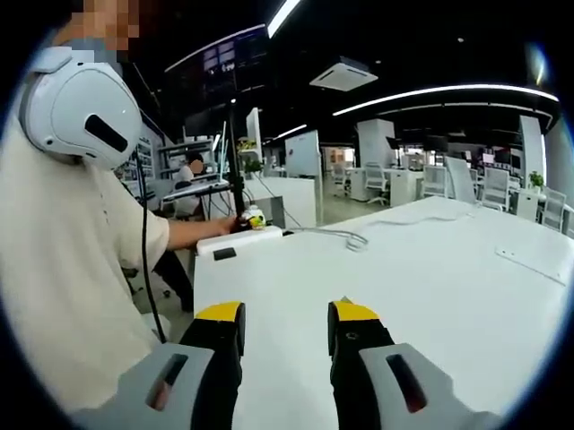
**Question:** Is the spot at pixel <300, 160> more remote from the camera than the strip near <240, 240>? Reply YES or NO.
**Answer:** YES

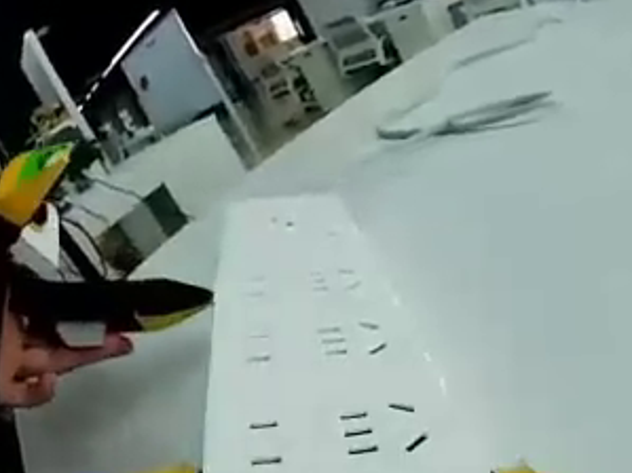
**Question:** Is the white power strip near <343, 374> more remote from the camera than the spot at pixel <189, 91>? Reply YES or NO.
**Answer:** NO

